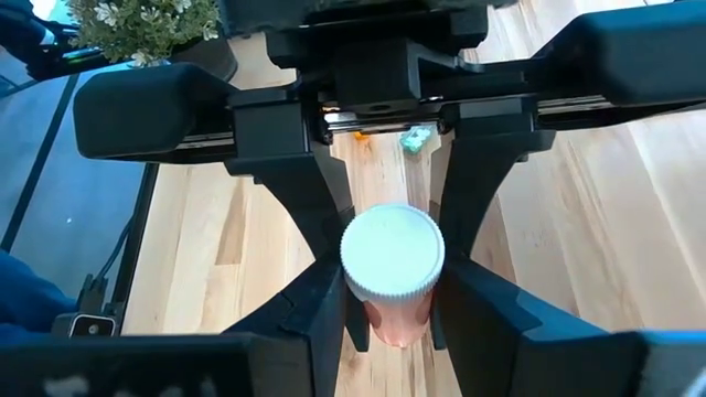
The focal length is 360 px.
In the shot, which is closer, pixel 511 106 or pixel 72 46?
pixel 511 106

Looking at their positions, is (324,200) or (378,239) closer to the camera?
(378,239)

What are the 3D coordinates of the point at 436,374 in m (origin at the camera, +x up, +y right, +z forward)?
(-0.148, 0.064, 0.300)

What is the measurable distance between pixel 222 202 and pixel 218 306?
0.119m

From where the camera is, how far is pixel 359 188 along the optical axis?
1.267 feet

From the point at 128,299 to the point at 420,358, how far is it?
0.320m

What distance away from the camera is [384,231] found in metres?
0.090

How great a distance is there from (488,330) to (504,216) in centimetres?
29.2

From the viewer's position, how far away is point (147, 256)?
1.338 feet

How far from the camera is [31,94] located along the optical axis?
1.959 metres

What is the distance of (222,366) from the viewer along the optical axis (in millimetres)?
35

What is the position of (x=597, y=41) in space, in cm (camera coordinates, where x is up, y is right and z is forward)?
(4.2, 6.2, 9.3)

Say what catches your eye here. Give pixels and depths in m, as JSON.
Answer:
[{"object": "cap", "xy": [392, 251], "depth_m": 0.087}]

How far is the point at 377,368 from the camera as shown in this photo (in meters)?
0.311

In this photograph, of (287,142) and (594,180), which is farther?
(594,180)

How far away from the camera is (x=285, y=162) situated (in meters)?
0.100

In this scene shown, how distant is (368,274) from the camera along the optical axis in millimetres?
85

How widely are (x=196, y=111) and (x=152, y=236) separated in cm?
38.5
